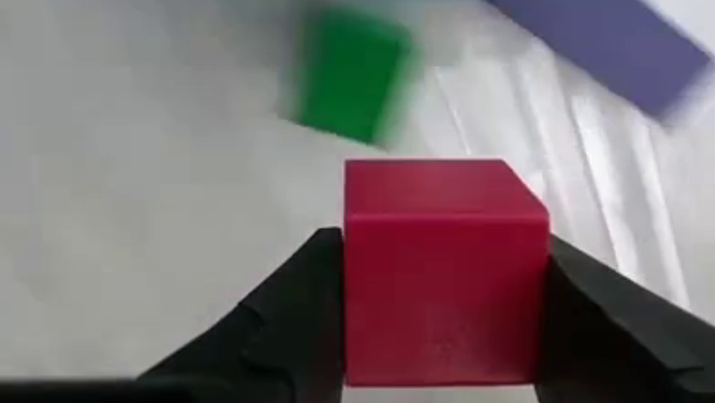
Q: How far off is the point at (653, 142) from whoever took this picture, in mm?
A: 200 mm.
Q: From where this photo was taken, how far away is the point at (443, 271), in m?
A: 0.089 m.
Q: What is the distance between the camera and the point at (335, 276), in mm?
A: 87 mm.
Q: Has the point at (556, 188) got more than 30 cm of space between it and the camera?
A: No.
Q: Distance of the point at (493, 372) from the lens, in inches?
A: 3.7 in.
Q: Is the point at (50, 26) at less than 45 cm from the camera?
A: Yes.
